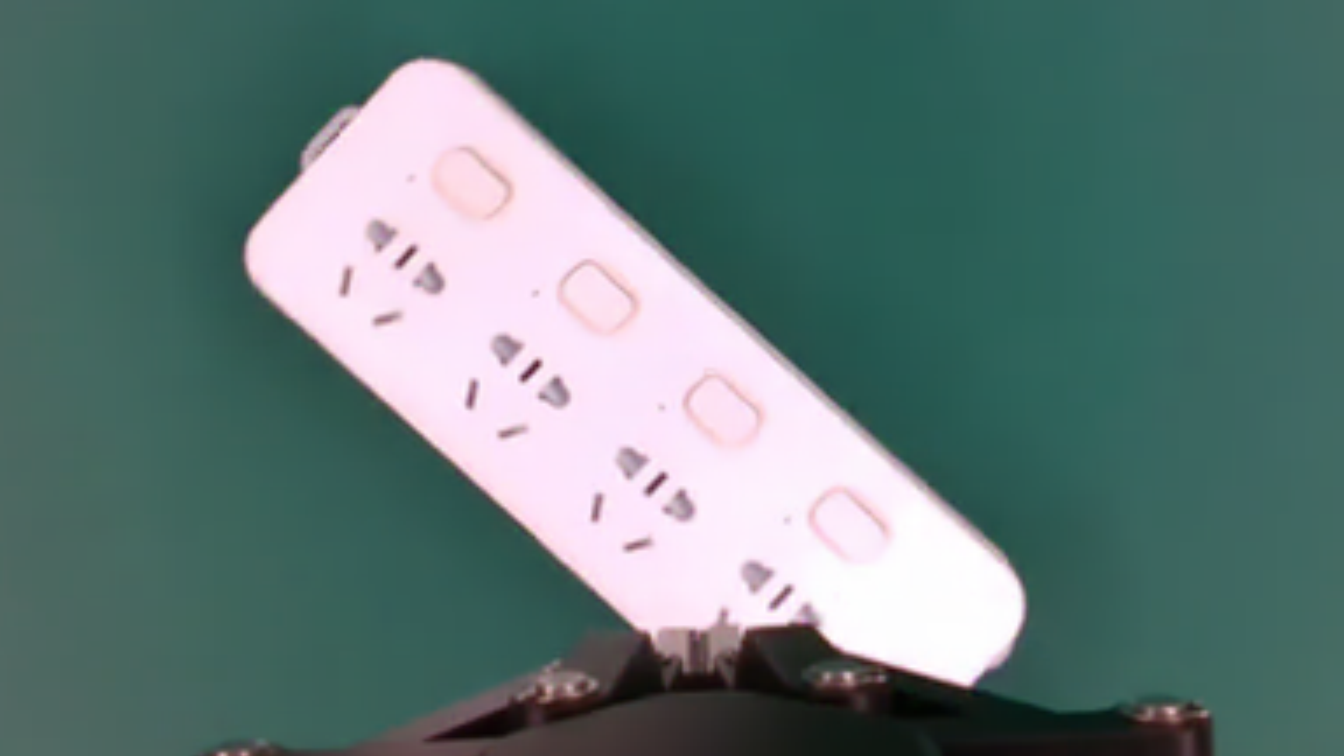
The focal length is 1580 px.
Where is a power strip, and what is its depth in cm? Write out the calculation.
Pixel: (442, 253)
Opposite edges: (537, 535), (734, 316)
Span in pixels = sqrt((734 - 537)^2 + (535 - 316)^2) = 295 px
Physical span ≈ 7.4 cm
Distance = focal length * physical span / span in pixels = 1580 * 7.4 / 295 = 39.6 cm
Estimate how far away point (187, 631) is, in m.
0.427
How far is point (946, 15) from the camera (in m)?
0.414
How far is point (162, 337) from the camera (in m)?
0.424
